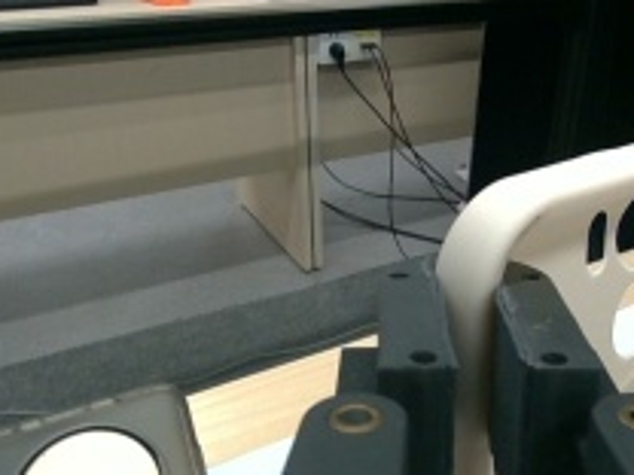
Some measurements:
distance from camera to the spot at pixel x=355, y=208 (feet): 7.6
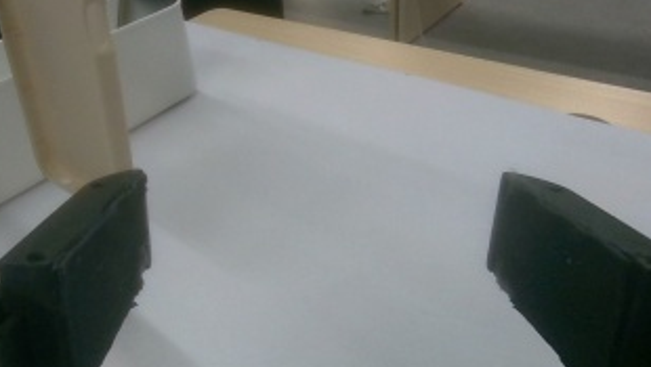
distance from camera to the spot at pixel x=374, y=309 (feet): 0.8
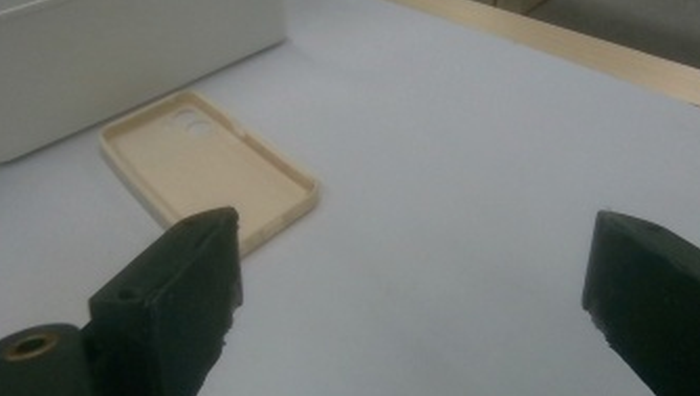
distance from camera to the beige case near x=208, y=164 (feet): 1.0
